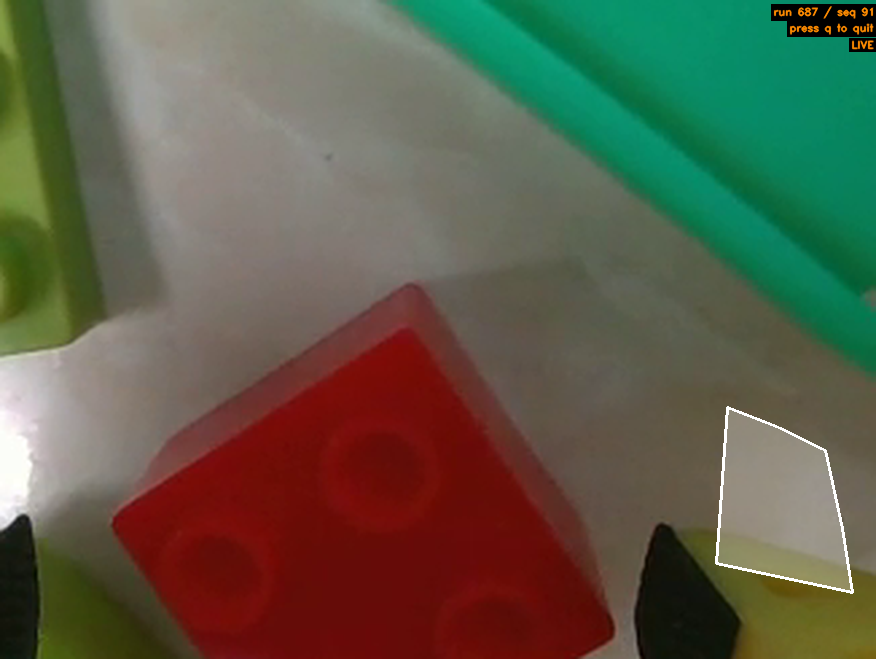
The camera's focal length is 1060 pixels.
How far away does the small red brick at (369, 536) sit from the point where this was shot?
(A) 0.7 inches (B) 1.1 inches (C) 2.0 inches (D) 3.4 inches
D
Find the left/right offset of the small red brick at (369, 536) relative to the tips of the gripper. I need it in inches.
right by 0.1 inches
